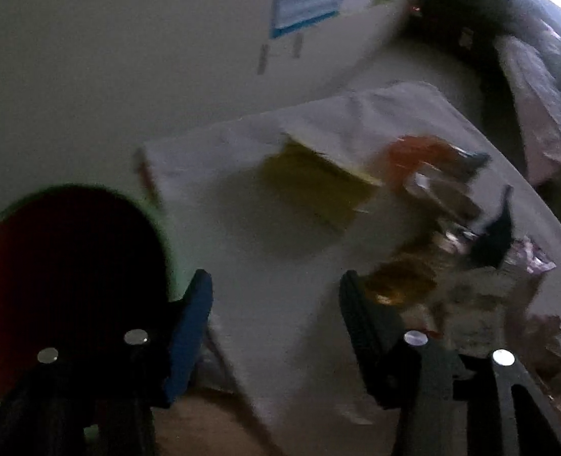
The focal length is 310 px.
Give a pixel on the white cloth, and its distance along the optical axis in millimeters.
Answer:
[276,316], 246 millimeters

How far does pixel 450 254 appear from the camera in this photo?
28.0 centimetres

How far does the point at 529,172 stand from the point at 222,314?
749mm

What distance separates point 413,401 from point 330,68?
1.226 meters

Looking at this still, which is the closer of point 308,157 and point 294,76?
point 308,157

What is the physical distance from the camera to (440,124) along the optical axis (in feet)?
1.482

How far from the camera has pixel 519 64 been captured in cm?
97.2

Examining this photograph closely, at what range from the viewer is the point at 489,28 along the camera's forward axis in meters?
1.605

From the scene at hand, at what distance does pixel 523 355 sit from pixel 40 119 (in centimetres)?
61.0

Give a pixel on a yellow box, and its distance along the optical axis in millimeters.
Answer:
(317, 184), 302 millimeters

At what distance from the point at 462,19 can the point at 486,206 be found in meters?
2.374

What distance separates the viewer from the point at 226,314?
0.241 metres

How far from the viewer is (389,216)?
12.76 inches

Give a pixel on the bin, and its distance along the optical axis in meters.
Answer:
[165, 261], 0.225 meters

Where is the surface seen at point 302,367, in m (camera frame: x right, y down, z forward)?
(0.017, 0.109, 0.226)

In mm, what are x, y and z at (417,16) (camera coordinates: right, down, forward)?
(1063, -1577, 1800)

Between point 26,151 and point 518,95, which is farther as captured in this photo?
point 518,95

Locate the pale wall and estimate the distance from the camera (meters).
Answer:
(74, 12), 0.249 meters

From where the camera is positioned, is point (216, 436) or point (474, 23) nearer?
point (216, 436)

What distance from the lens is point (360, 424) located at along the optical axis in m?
0.203

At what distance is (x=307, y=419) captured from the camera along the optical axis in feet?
0.664
